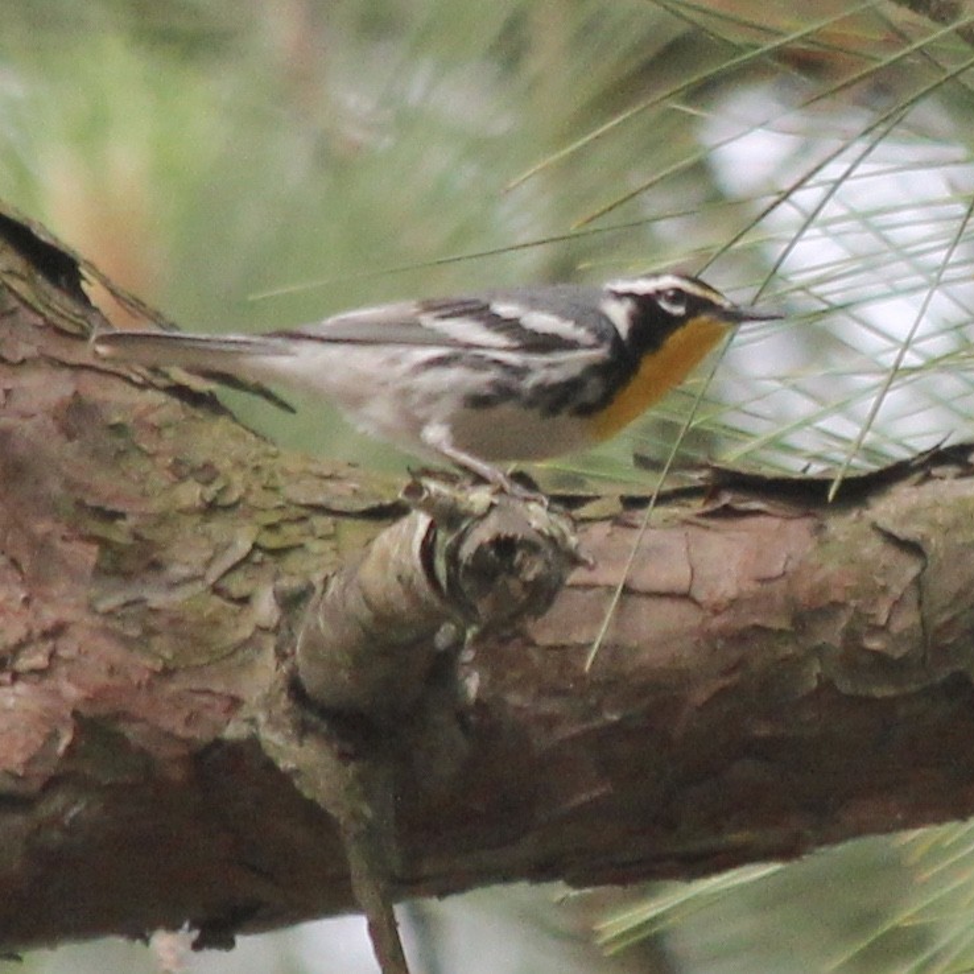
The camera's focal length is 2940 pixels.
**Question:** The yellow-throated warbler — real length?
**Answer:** ~5.1 inches

